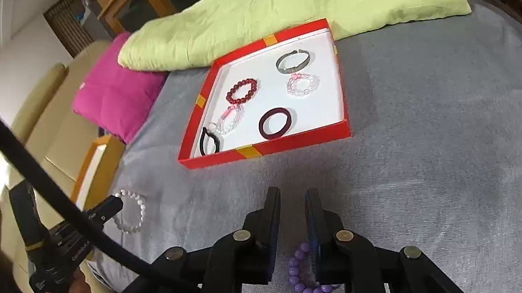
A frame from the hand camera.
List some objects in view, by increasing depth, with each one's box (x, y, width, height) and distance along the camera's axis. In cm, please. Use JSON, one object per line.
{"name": "red box", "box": [178, 19, 173, 150], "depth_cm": 23.9}
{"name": "dark red bangle", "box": [226, 78, 31, 26], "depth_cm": 37.5}
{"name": "magenta pillow", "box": [72, 33, 94, 110], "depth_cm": 49.2}

